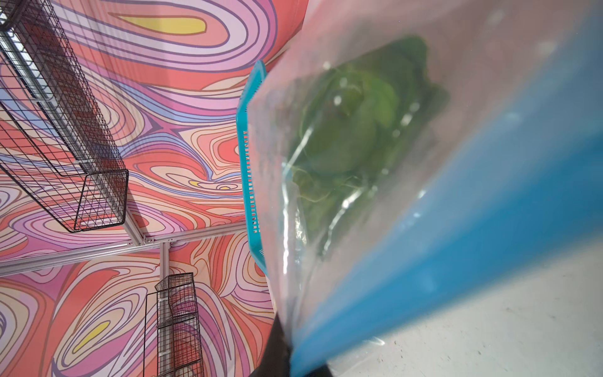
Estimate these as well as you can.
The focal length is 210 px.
**am i right that point [235, 14] is further from camera than point [215, 225]
Yes or no?**
No

**What's the distance from my viewpoint to point [231, 288]? Report lengths in meters. A rough figure will do.**
0.85 metres

**Depth of point [163, 318] from the viewer? Report lengths in meters. A rough figure will do.**
0.72 metres

**Estimate depth: point [224, 300]. Report lengths in meters. A rough figure will do.**
0.82 metres

**How far away from the viewer does point [143, 61] sit? Report lengths in meters. A rough figure will do.**
0.41 metres

**How far does the camera sit from point [110, 51]? Report lengths in meters. A rough figure will do.**
0.39 metres

**Not the pixel distance, the real one: how far is point [215, 225] from point [231, 288]? Report lengths in meters. A rough figure will do.**
0.26 metres

**Point [235, 14] to point [163, 318], how far? Report lengths in meters. A rough figure will do.**
0.85 metres

